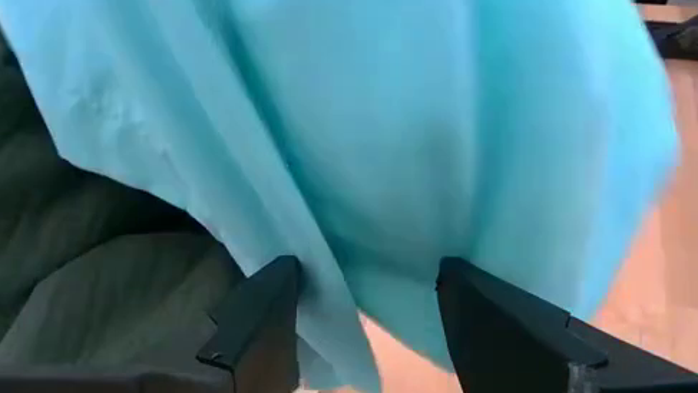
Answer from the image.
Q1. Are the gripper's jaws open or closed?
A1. The gripper's jaws are open.

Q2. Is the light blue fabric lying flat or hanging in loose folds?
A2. Hanging in loose folds

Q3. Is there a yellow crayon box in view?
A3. No, there is no yellow crayon box in view.

Q4. Distance from camera to the turquoise cloth near (396, 124): does it exceed 0.2 m? Reply YES or NO.
A4. NO.

